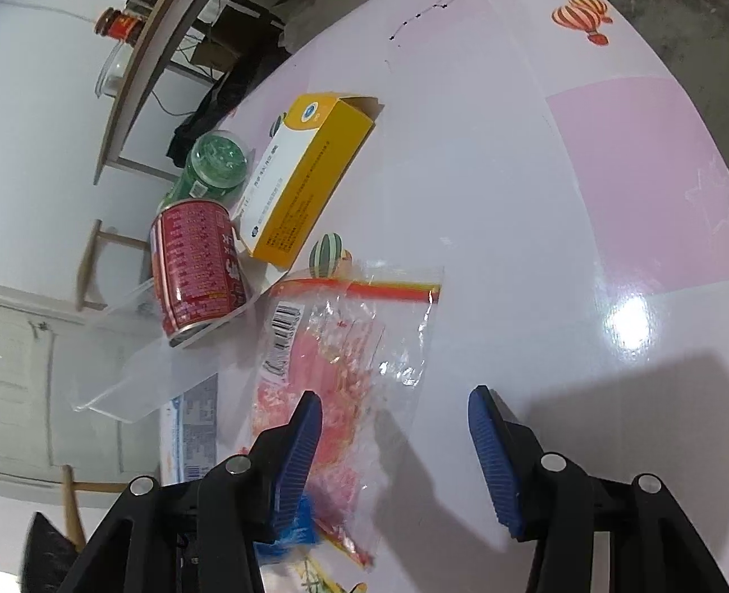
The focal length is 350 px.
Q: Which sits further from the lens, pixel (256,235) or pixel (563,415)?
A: Pixel (256,235).
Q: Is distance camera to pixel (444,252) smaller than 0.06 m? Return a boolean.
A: False
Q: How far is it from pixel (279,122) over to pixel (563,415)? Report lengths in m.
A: 0.364 m.
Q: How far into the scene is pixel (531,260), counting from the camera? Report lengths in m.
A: 0.117 m.
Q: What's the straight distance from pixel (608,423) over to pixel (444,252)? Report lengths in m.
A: 0.095 m.
